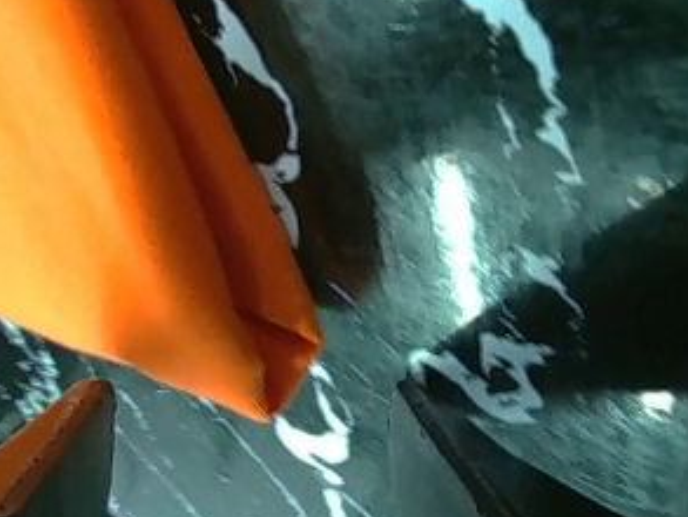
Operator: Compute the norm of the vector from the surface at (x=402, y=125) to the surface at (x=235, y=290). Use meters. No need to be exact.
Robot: 0.04m
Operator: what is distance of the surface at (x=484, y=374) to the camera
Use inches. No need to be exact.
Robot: 5in
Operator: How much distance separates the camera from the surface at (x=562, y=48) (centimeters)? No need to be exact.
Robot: 9cm
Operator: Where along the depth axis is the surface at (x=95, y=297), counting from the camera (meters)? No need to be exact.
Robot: 0.14m
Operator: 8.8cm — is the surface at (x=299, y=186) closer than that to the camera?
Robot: No
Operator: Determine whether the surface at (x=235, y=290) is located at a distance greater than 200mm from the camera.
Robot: No
